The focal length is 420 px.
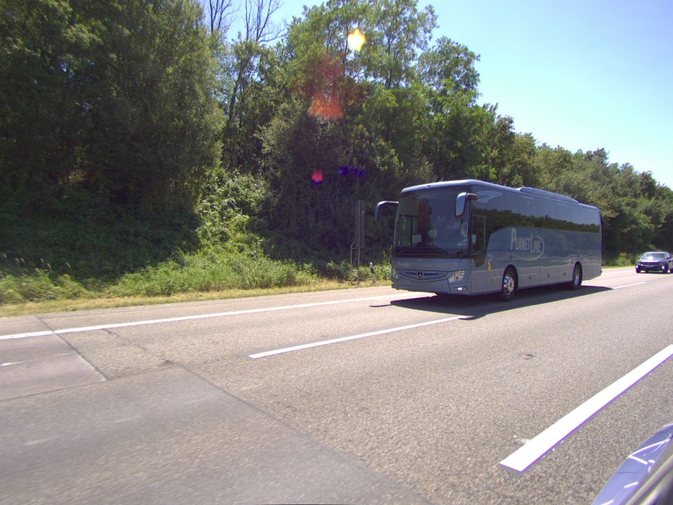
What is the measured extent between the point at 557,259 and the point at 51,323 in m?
15.5

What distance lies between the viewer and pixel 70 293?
12.0 meters

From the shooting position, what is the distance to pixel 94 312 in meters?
9.59

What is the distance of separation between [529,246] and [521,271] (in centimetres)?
89

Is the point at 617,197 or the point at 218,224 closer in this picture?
the point at 218,224

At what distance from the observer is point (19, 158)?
1505cm

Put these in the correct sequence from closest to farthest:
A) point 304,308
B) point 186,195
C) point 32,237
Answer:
point 304,308, point 32,237, point 186,195

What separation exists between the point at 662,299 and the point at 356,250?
12.9 m

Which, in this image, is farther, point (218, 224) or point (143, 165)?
point (218, 224)

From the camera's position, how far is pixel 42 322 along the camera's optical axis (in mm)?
8069

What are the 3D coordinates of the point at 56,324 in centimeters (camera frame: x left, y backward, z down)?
(556, -794, 137)

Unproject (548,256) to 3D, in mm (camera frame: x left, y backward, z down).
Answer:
(-7255, -14931, 146)

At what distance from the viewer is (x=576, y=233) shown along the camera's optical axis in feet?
54.3

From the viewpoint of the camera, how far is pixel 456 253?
38.1 feet

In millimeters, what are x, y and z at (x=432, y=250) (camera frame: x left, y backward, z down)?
(-2692, -12041, -52)

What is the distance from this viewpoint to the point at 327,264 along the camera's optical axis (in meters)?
20.4

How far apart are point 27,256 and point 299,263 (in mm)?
10590

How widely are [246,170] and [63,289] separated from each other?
15620 millimetres

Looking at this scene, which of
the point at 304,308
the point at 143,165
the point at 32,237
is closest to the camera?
the point at 304,308

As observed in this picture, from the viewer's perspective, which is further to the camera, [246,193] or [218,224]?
[246,193]

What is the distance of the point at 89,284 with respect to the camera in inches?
510

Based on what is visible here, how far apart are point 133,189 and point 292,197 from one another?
25.8 feet

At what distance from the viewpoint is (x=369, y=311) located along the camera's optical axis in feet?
33.1
